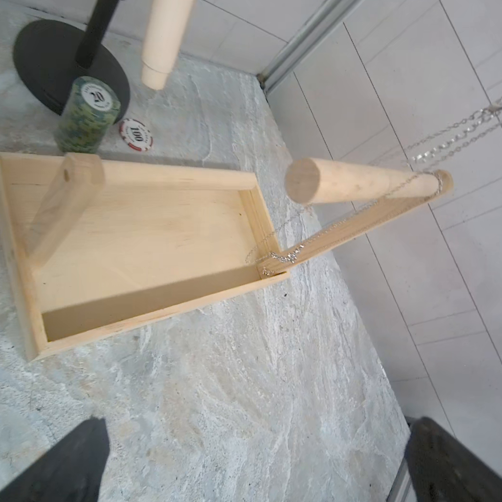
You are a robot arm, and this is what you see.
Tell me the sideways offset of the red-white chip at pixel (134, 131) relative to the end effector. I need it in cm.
Left 14.2 centimetres
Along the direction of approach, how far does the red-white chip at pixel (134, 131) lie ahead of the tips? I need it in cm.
~32.8 centimetres
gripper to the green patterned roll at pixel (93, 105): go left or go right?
Left
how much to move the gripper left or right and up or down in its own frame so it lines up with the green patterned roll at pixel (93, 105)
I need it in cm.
Left 14.1 centimetres; up 6.5 centimetres
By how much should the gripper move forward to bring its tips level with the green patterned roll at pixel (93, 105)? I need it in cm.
~23.8 centimetres
